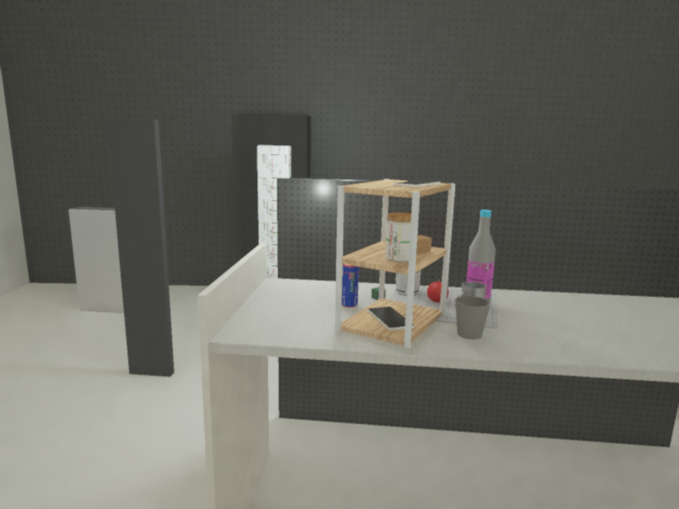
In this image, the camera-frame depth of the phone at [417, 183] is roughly 1.24 metres.
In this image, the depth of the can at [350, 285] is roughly 1.47 metres.
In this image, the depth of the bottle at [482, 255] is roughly 1.43 metres.
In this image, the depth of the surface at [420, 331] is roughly 1.28 metres.
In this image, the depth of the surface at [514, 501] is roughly 1.73 metres.
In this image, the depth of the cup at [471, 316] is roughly 1.24 metres.
